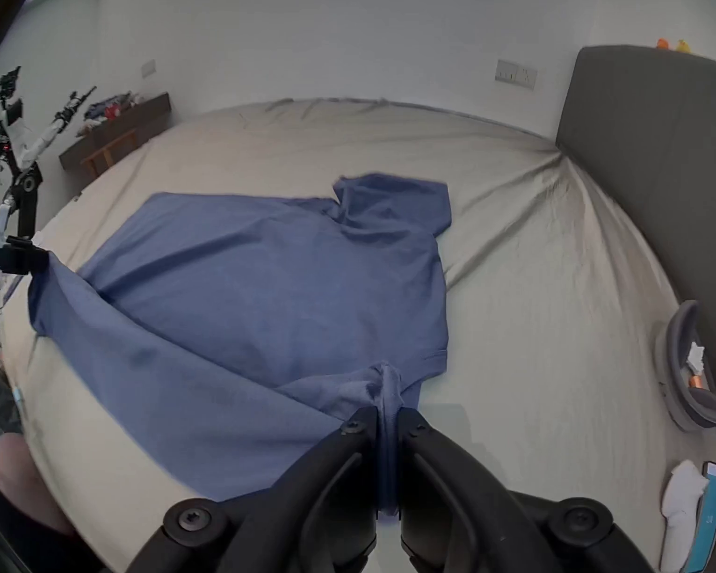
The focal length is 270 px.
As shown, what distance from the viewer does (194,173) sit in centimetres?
54.2

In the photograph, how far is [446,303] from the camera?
25.6cm

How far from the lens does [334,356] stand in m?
0.218

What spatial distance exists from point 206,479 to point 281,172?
504mm

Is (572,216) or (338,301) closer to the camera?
(338,301)

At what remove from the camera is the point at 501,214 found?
37.5 centimetres

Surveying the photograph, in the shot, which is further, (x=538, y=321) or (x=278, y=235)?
(x=278, y=235)

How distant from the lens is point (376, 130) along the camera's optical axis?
0.675 meters

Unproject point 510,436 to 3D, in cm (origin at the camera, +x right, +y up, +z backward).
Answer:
(12.0, -12.1, -16.6)

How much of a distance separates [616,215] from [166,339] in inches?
33.82

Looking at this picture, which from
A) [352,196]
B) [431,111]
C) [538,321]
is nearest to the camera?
[538,321]

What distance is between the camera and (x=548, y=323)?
0.235m

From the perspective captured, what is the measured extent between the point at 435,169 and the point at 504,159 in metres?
0.248

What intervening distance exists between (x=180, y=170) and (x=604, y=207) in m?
1.084

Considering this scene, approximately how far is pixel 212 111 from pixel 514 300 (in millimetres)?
1772

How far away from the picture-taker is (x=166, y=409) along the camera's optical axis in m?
0.174

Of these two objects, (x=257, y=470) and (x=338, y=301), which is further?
(x=338, y=301)

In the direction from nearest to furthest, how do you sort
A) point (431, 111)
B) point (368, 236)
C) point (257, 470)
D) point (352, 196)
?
point (257, 470), point (368, 236), point (352, 196), point (431, 111)

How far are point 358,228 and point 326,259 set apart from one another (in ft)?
0.216

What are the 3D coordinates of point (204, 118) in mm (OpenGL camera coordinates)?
(-832, 882, -1085)

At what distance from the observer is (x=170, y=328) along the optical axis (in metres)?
0.242

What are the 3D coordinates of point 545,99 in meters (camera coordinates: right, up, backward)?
(0.758, 0.818, -0.750)

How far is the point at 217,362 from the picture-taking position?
0.708 feet
